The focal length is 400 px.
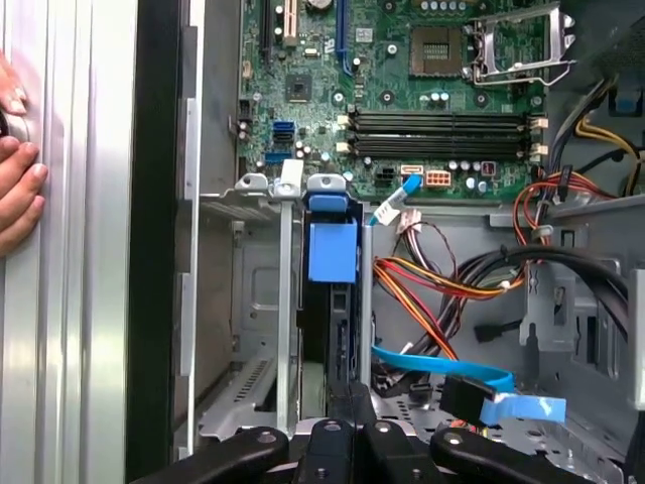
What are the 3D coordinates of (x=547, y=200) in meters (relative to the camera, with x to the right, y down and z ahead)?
(0.169, -0.035, 0.297)

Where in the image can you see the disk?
(338, 314)

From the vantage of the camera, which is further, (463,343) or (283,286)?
(463,343)

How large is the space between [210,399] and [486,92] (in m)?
0.303

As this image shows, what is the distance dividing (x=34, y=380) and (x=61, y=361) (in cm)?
2.9

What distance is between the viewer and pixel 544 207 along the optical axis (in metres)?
0.297

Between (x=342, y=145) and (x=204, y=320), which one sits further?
(x=342, y=145)

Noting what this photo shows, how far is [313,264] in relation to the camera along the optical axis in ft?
0.589

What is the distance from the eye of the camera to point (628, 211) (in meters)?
0.220

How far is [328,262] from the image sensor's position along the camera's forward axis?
18.0cm

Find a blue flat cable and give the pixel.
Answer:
(454, 368)

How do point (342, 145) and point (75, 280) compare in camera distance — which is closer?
point (342, 145)

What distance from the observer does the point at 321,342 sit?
184mm

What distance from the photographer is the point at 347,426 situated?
0.119m

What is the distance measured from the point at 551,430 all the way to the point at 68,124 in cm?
43.4

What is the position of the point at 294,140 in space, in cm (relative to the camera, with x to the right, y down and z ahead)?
(-2.2, -8.6, 32.0)

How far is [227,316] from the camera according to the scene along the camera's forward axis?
12.22 inches

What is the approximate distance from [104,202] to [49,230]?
0.055m

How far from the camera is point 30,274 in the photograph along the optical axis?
346mm
